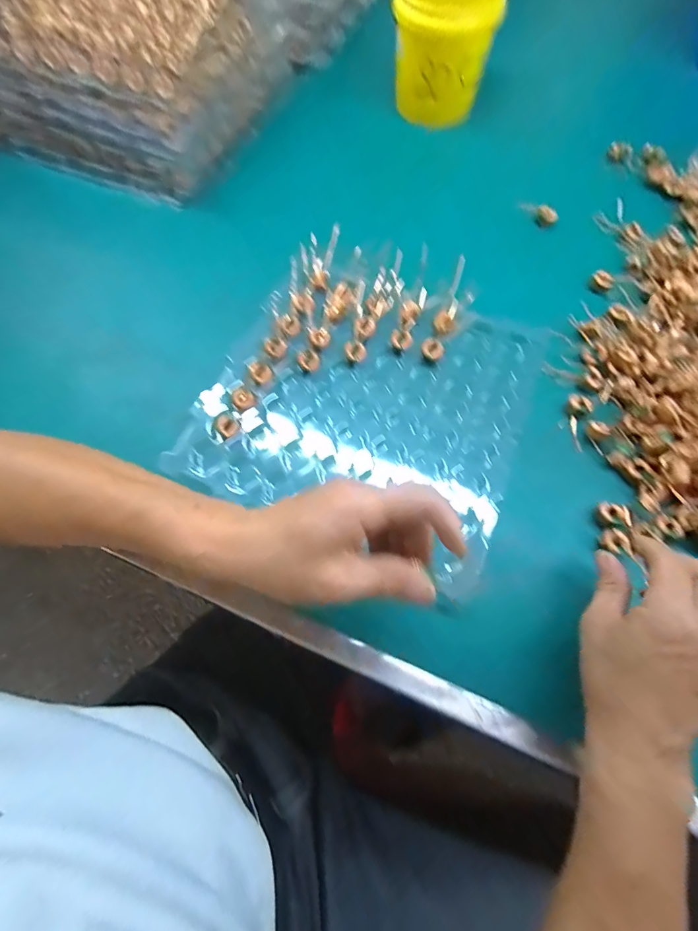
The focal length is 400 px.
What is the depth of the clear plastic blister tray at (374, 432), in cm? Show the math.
Endpoints: (200, 394), (497, 522)
Real size ≈ 30.8 cm
Size in pixels = sqrt((497 - 200)^2 + (522 - 394)^2) = 323 px
Depth = focal length * real size / size in pixels = 400 * 30.8 / 323 = 38.1 cm
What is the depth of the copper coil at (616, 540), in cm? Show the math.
Endpoints: (598, 542), (630, 542)
Real size ≈ 2.6 cm
Size in pixels = 630 - 598 = 32 px
Depth = focal length * real size / size in pixels = 400 * 2.6 / 32 = 32.5 cm
